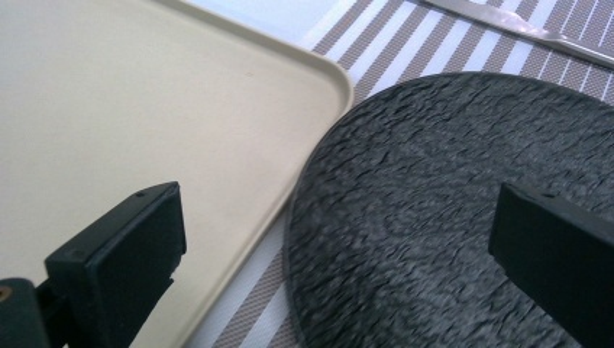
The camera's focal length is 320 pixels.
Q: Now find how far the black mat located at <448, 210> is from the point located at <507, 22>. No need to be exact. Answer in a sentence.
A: A string stretched from the point located at <507, 22> to the black mat located at <448, 210> would measure 169 mm.
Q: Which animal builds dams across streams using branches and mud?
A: Beavers build dams across streams using branches and mud.
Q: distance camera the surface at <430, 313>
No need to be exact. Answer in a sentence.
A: The estimated depth of the surface at <430, 313> from the camera is 142 mm.
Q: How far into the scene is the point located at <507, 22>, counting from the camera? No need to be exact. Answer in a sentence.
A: The distance from the camera to the point located at <507, 22> is 234 mm.
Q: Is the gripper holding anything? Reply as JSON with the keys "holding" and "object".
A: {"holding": false, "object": null}
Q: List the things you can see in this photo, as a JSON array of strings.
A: ["beige tray", "round black textured slab", "slim metal utensil", "striped cloth or mat", "black gripper fingers"]
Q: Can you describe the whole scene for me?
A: A beige tray with a rounded corner lies beside a round, dark slab with a rough, stone-like surface. Beneath them is a grey and white striped covering, with a slim metal utensil lying near the top right. Two black gripper fingers reach in from the left and right.
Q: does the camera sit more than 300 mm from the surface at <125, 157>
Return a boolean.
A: False
